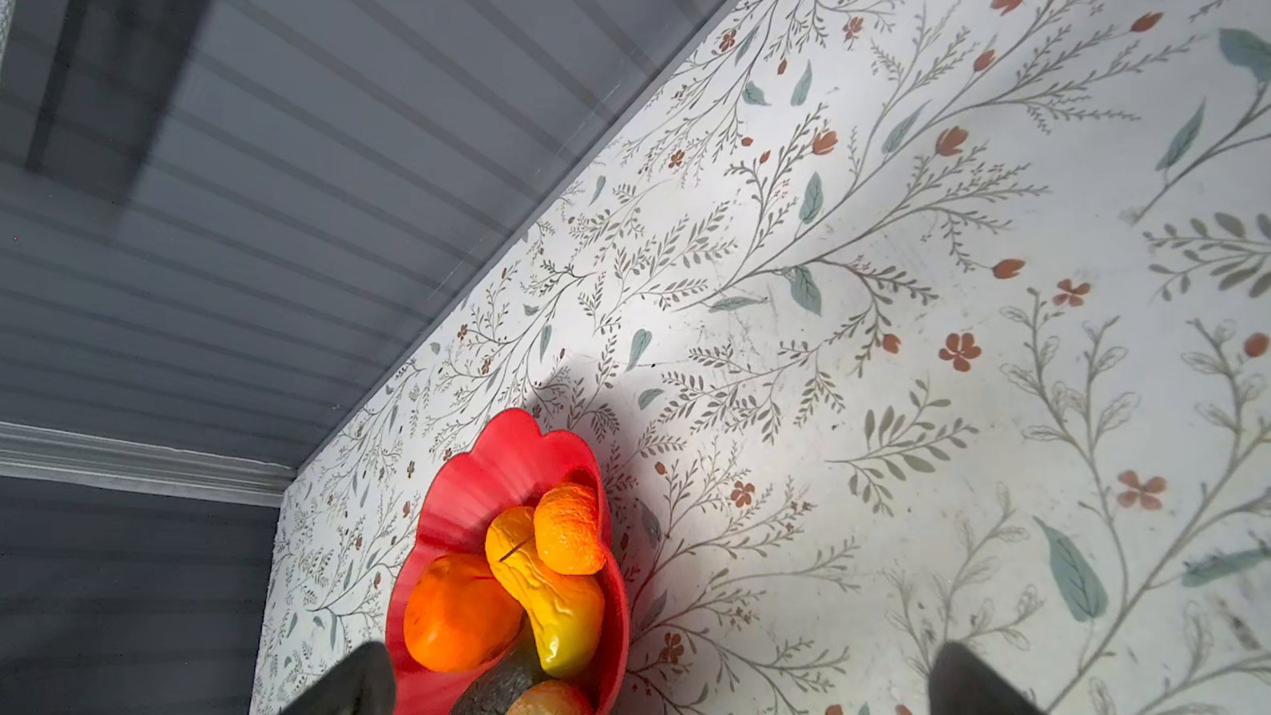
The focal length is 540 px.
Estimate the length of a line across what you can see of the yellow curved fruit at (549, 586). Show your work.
Real span ≈ 10.9 cm
Endpoints: (509, 509), (589, 662)
Apparent span = √((589 − 509)² + (662 − 509)²) = 173 px
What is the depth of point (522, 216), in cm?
59.0
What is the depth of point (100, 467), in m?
0.718
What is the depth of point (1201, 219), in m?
0.199
